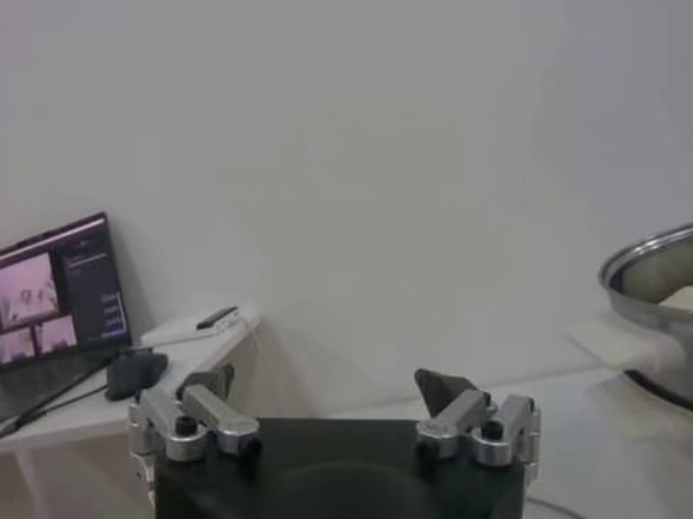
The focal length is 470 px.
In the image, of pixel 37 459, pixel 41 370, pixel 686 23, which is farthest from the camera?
pixel 37 459

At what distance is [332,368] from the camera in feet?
2.622

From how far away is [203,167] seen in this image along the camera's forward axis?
78.8cm

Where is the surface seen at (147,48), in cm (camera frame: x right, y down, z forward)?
(-34.4, -36.4, 77.3)

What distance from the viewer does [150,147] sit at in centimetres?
80.3

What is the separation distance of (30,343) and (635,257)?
40.17 inches

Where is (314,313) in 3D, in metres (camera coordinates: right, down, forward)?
(-0.057, 0.092, 0.789)

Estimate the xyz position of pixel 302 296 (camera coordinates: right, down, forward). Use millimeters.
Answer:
(-76, 63, 789)

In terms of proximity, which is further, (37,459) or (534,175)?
(37,459)

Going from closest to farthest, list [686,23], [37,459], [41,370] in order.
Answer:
[686,23] → [41,370] → [37,459]

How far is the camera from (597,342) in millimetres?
370

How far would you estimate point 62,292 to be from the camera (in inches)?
33.81

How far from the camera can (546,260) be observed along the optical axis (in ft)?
2.299

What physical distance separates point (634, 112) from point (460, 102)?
8.75 inches

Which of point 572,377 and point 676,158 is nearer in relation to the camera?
point 676,158

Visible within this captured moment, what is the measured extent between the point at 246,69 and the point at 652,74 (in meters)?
0.574

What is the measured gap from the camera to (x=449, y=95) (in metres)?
0.688

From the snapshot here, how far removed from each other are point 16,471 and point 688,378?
107.9cm

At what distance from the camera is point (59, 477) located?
982 mm

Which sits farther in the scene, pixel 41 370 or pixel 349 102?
pixel 41 370

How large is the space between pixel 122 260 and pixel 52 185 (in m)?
0.205

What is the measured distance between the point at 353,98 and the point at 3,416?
0.675 meters

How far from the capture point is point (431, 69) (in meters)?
0.688
